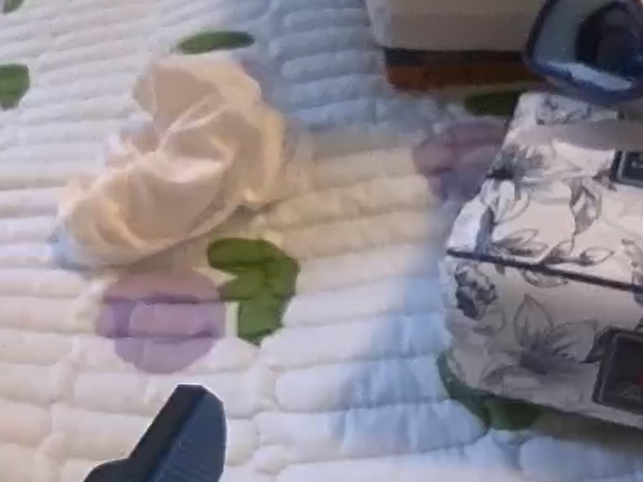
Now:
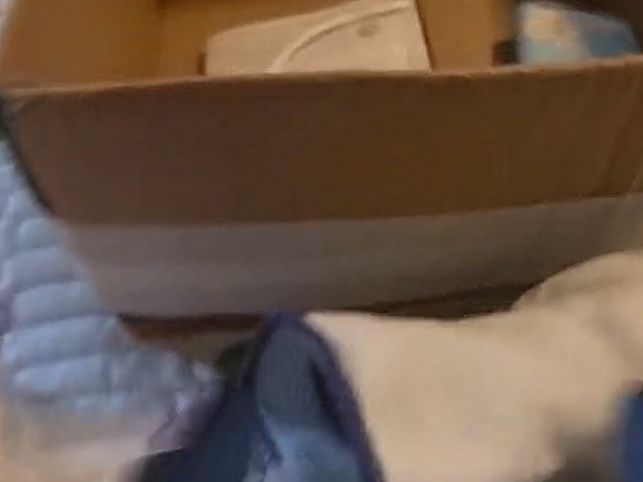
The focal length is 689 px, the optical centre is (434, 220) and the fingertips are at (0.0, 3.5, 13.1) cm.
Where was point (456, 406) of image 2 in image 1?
out of view
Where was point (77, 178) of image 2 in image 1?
out of view
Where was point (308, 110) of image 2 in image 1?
out of view
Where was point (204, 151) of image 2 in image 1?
out of view
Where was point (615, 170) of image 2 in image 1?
out of view
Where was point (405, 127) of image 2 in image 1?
out of view
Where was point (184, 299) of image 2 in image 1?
[457, 31]
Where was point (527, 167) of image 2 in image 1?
out of view
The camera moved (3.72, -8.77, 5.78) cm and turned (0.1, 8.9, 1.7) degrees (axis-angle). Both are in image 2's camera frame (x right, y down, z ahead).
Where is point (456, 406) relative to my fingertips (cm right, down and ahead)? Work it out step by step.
In image 1: out of view, so can't triangulate
Depth ≈ 12.1 cm
Right of the camera = (x - centre x) × depth / focal length = (456 - 434) × 12.1 / 689 = 0.4 cm
Down from the camera = (y - centre y) × depth / focal length = (406 - 220) × 12.1 / 689 = 3.3 cm
Offset = (right, down, depth) - fingertips = (0.4, 3.3, 12.1) - (0.0, 3.5, 13.1) = (0.4, -0.2, -1.0) cm
Would closing now pinch that exact spot? yes
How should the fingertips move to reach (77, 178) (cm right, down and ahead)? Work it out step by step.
In image 1: out of view, so can't triangulate
Depth ≈ 13.0 cm
Right of the camera ≈ -7.5 cm
Down from the camera ≈ -0.9 cm
Offset = (right, down, depth) - fingertips = (-7.5, -0.9, 13.0) - (0.0, 3.5, 13.1) = (-7.5, -4.4, -0.1) cm
Would closing now pinch that exact spot? no
